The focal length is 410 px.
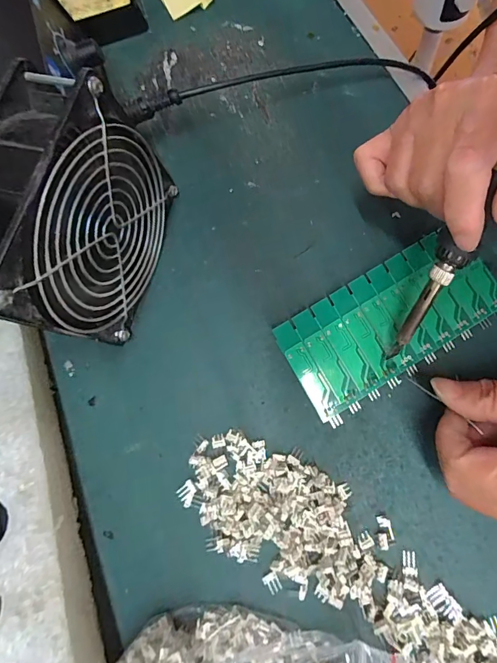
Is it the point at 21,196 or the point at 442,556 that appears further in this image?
the point at 442,556

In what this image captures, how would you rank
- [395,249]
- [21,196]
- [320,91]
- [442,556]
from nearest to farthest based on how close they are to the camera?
[21,196] < [442,556] < [395,249] < [320,91]

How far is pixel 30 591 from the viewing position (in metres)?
0.23

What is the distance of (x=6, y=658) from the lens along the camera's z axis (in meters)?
0.22

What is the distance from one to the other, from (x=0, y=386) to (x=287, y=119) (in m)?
0.26

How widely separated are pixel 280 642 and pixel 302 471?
8.0 centimetres

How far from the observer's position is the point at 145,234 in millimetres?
264

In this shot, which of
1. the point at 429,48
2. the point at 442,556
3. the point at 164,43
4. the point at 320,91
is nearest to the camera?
the point at 442,556

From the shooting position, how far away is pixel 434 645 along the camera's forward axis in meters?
0.23

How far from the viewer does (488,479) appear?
0.18 metres

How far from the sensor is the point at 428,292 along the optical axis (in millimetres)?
213

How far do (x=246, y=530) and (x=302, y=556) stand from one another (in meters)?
0.03

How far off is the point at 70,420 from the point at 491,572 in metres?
0.26

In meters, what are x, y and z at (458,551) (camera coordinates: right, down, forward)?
(0.120, 0.117, 0.236)

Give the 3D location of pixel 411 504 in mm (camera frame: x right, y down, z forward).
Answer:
(97, 94, 244)

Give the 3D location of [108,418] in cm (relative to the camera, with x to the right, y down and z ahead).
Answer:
(-8.2, 4.8, 28.5)

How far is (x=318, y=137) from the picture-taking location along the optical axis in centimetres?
28.7

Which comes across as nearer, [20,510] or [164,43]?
[20,510]

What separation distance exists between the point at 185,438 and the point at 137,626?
3.72 inches

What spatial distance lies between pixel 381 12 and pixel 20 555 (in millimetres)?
1554

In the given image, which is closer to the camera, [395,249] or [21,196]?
[21,196]

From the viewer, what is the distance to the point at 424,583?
9.26 inches

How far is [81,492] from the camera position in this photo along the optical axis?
27.9cm
